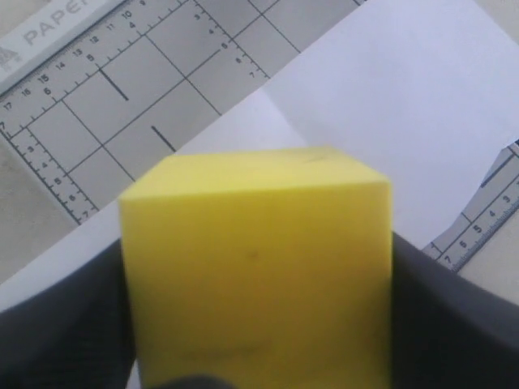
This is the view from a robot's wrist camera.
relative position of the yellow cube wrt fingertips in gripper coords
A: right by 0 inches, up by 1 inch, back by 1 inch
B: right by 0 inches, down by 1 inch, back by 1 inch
A
